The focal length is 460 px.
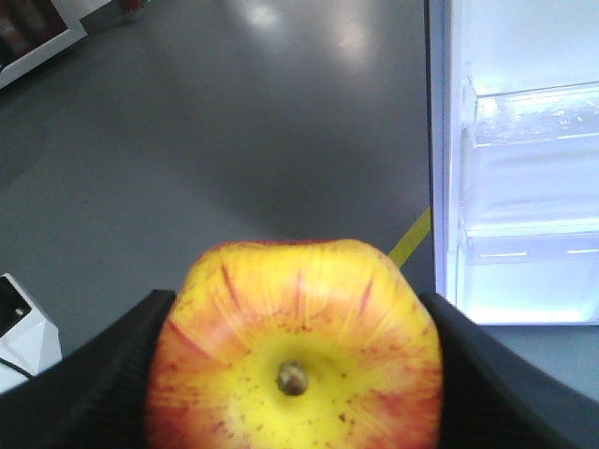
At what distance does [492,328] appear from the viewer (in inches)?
45.83

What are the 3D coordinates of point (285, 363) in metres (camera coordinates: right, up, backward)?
(-0.003, -0.031, -0.091)

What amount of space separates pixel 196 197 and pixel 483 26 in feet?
4.535

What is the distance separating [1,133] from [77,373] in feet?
9.711

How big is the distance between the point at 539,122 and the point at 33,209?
2.014 meters

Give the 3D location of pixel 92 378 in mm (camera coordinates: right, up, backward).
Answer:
(-34, -28, -76)

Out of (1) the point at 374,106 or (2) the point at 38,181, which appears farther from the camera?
(2) the point at 38,181

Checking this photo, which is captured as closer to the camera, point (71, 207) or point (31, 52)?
point (71, 207)

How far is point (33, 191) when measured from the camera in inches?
82.18

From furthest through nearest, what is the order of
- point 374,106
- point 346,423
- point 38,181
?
1. point 38,181
2. point 374,106
3. point 346,423

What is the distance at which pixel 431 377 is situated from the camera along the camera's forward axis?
0.300 feet

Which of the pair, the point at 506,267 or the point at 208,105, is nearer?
the point at 506,267

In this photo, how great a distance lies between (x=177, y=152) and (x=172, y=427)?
2.036 meters

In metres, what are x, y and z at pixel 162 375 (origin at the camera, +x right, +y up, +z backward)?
(-0.027, -0.033, -0.091)

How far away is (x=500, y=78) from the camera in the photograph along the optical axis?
0.635 m

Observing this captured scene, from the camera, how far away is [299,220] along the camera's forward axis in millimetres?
1591

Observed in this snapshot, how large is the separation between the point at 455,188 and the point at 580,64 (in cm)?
24.7

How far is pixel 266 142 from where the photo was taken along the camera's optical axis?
1.940m

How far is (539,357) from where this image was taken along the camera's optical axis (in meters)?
1.106

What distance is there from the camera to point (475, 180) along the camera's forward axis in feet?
2.518

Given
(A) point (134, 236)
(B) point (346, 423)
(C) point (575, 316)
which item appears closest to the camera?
(B) point (346, 423)

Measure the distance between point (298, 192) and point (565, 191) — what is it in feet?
3.332

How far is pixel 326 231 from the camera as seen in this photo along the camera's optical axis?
1.527m
